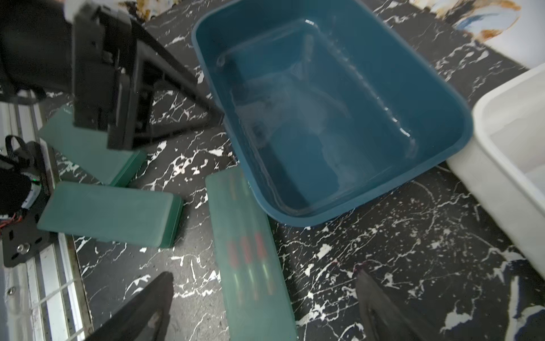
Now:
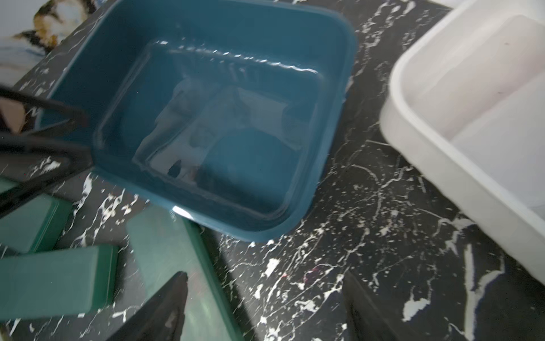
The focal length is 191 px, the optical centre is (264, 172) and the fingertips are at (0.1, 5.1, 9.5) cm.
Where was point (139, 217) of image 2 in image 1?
[214, 176]
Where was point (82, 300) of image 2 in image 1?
[152, 236]
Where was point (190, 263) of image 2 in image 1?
[256, 228]
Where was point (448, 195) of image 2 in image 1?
[505, 227]
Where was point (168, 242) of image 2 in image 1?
[238, 204]
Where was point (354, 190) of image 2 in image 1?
[410, 203]
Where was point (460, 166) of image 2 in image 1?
[535, 200]
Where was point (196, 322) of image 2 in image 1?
[255, 280]
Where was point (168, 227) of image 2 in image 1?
[240, 191]
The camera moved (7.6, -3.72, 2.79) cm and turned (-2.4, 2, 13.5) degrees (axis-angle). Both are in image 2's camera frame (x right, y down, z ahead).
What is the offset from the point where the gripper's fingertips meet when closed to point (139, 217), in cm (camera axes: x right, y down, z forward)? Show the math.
Match in image 1: (214, 176)
Lens distortion: small
Without the rotation = (214, 176) rotated by (2.4, -2, -13.5) degrees = (208, 181)
Parallax in x = 208 − 139 = 69 px
Pixels from centre = 208 − 264 = -56 px
Depth = (focal length × move right − pixels from centre × move ahead) / parallax = (191 × 7.6 − (-56) × 2.79) / 69 = (1451.6 − (-156.24)) / 69 = 1607.84 / 69 = 23.3 cm
Right of the camera ≈ -15.3 cm
Down from the camera ≈ 5.1 cm
From the fingertips = (right, down, depth) − fingertips = (-15.3, 5.1, 23.3) − (0.1, 5.1, 9.5) = (-15.4, 0.0, 13.8) cm
Between the fingers? no
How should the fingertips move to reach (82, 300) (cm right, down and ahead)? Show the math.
Match in image 1: (152, 236)
Lens distortion: small
Without the rotation = (152, 236) rotated by (2.4, -2, -13.5) degrees = (162, 254)
Parallax in x = 162 − 82 = 80 px
Pixels from centre = 162 − 264 = -102 px
Depth = (focal length × move right − pixels from centre × move ahead) / parallax = (191 × 7.6 − (-102) × 2.79) / 80 = (1451.6 − (-284.58)) / 80 = 1736.18 / 80 = 21.7 cm
Right of the camera ≈ -20.7 cm
Down from the camera ≈ 13.5 cm
From the fingertips = (right, down, depth) − fingertips = (-20.7, 13.5, 21.7) − (0.1, 5.1, 9.5) = (-20.8, 8.4, 12.2) cm
Between the fingers? no
